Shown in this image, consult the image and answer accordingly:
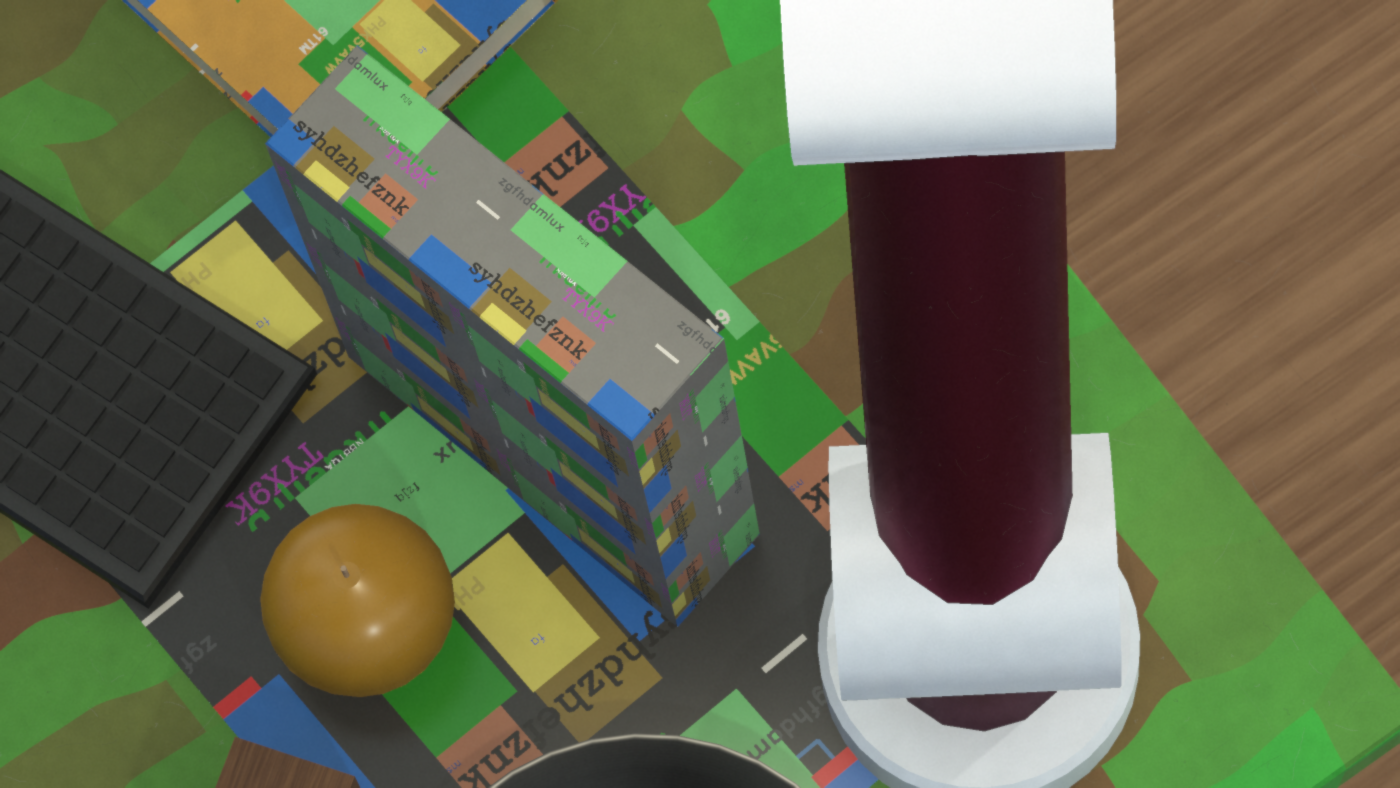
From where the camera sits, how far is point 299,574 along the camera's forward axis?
226.0 centimetres

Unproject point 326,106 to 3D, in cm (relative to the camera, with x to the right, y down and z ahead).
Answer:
(-15.0, -11.5, 212.0)

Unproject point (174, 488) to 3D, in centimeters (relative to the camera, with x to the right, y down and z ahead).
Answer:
(-23.2, 4.2, 233.6)

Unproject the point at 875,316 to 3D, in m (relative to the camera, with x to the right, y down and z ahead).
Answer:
(0.066, -0.029, 1.987)

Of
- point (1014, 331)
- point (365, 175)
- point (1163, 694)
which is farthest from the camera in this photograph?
point (1163, 694)

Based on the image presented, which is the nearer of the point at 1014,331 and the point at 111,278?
the point at 1014,331

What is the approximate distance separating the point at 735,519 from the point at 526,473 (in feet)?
0.304

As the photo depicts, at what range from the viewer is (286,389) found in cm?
235.0

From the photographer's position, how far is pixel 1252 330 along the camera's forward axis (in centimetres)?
323.1

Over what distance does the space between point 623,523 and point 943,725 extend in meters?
0.168

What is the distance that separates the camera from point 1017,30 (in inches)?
71.79

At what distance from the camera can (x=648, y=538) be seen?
86.73 inches

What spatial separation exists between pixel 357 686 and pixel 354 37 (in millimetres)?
309

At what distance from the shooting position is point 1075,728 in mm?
2256

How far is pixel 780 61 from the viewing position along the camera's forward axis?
7.881ft

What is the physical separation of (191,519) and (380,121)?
28.9 centimetres

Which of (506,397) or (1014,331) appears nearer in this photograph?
(1014,331)

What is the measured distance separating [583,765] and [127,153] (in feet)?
1.199

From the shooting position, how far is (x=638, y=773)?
7.483 ft

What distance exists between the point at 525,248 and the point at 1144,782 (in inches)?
15.49

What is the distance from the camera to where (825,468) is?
92.02 inches

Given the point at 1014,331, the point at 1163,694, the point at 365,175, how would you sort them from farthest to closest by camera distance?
the point at 1163,694 > the point at 365,175 > the point at 1014,331

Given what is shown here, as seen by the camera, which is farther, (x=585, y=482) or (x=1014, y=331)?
(x=585, y=482)
